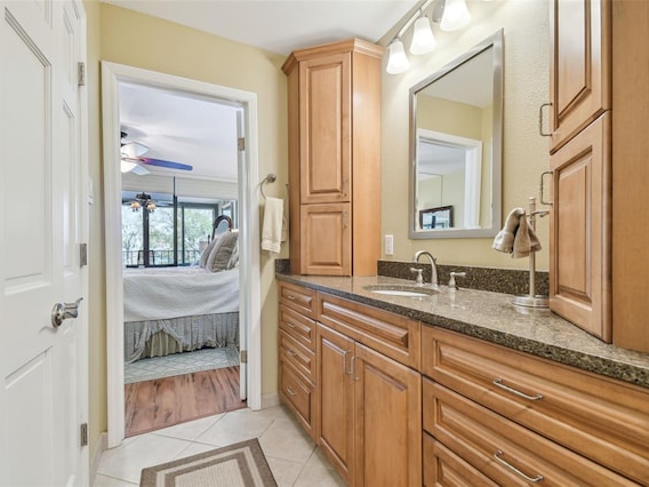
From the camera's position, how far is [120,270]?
191 centimetres

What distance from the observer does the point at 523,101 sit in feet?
4.31

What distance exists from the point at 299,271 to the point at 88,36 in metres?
1.65

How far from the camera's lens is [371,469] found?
1.21m

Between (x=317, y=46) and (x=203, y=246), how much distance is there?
14.4 ft

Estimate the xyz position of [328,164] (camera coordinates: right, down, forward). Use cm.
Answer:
(3, -52, 213)

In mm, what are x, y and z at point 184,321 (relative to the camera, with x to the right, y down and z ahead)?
(-1395, 782, 3273)

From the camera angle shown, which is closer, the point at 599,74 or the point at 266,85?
the point at 599,74

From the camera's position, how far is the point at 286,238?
2.34 meters

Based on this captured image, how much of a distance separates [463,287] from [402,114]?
114 centimetres

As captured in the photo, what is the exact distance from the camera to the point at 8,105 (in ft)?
2.53

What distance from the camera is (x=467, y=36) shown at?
61.6 inches

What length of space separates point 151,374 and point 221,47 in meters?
2.61

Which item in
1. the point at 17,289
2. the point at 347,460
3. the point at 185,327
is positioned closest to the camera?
the point at 17,289

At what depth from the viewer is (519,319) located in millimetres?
865

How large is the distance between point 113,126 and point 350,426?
200cm

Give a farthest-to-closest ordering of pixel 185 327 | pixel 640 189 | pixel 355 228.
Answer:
pixel 185 327, pixel 355 228, pixel 640 189

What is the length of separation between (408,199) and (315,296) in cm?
83

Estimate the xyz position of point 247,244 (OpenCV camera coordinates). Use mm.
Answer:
(-532, 4, 2263)

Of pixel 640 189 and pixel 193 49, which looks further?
pixel 193 49

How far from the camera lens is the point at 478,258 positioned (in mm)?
1514

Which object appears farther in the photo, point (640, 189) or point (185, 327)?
point (185, 327)

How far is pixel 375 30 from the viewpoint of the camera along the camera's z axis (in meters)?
2.08
